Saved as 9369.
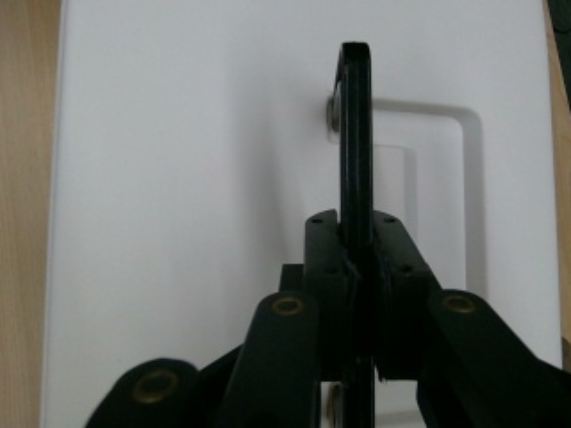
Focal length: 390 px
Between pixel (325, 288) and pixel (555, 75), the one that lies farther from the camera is pixel (555, 75).
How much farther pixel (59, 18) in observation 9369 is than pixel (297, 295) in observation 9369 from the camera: 0.261 m.
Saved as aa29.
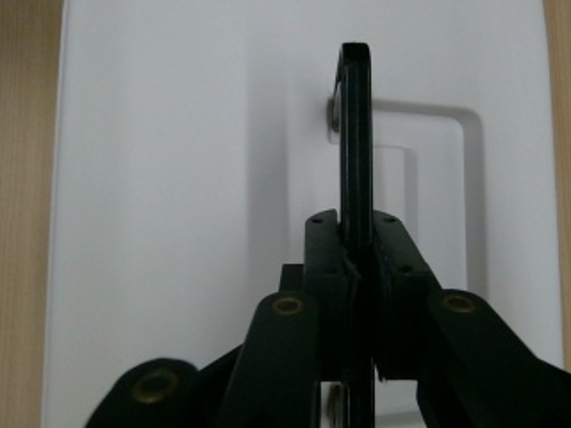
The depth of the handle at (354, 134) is 0.090 m.
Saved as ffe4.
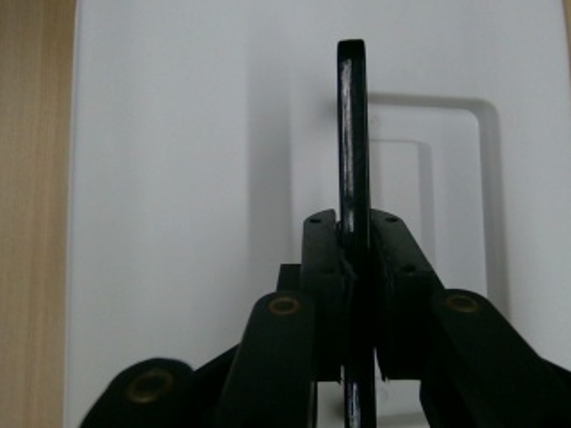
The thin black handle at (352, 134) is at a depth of 0.090 m.
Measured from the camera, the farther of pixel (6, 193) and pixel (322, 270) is pixel (6, 193).
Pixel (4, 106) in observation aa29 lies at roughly 0.301 m from the camera.
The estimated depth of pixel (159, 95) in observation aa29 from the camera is 0.183 m.
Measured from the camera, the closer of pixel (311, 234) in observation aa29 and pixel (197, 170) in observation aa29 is pixel (311, 234) in observation aa29.
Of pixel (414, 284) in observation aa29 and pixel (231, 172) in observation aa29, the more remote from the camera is pixel (231, 172) in observation aa29.
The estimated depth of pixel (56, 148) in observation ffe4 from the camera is 0.265 m.
